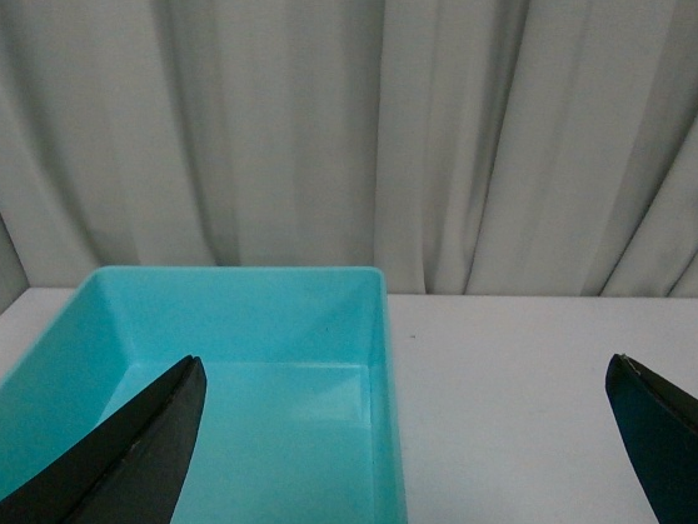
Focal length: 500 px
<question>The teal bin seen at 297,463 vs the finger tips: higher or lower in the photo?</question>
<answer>The teal bin seen at 297,463 is lower in the photo.</answer>
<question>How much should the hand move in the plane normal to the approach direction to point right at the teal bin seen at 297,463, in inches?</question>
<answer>It's 2.0 in to the left and 9.8 in down in the gripper's frame.</answer>
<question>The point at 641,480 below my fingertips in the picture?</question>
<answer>Yes.</answer>
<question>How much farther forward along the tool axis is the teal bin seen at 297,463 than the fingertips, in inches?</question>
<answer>6.5 in forward.</answer>
